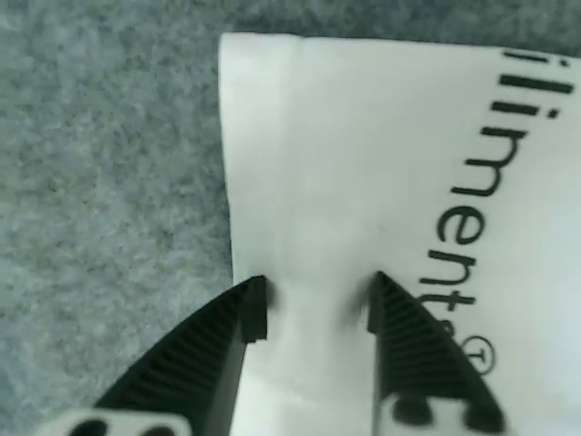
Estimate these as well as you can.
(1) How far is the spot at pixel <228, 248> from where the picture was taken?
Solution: Around 4.6 inches.
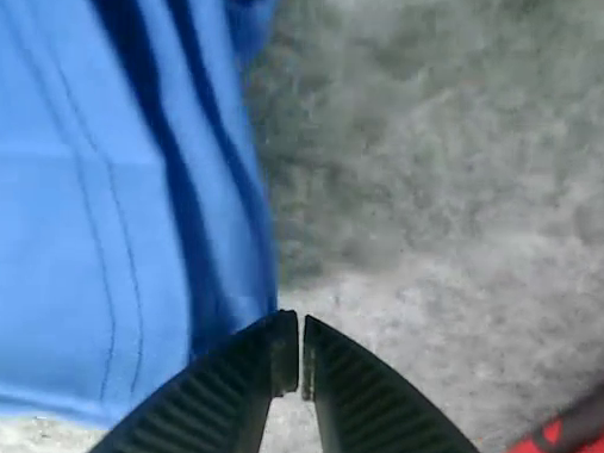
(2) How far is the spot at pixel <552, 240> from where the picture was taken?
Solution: Around 4.5 inches.
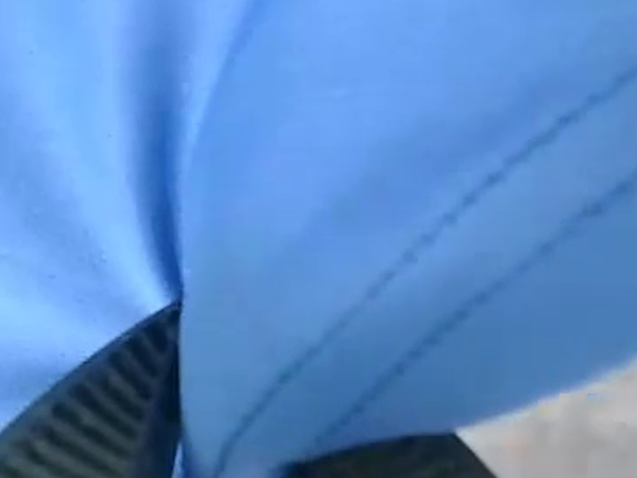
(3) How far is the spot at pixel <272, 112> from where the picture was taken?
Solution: Around 4.8 inches.
